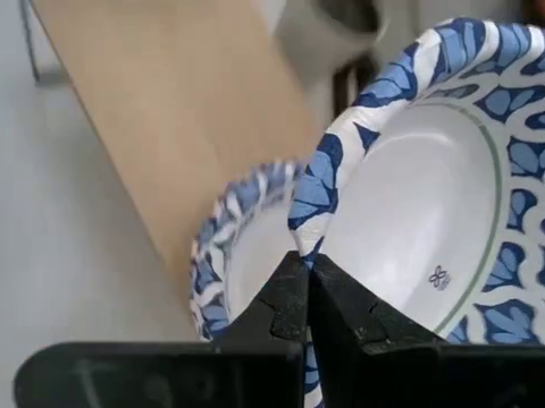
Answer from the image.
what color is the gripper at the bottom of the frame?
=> The gripper is black.
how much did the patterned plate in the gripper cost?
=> Can't tell from the photo.
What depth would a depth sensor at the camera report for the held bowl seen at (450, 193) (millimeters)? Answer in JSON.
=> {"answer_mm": 185}
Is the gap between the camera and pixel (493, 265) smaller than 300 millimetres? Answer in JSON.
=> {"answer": true}
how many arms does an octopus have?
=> An octopus has eight arms.
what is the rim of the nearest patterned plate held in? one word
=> Gripper
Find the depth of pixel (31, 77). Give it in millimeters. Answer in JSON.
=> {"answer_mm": 409}
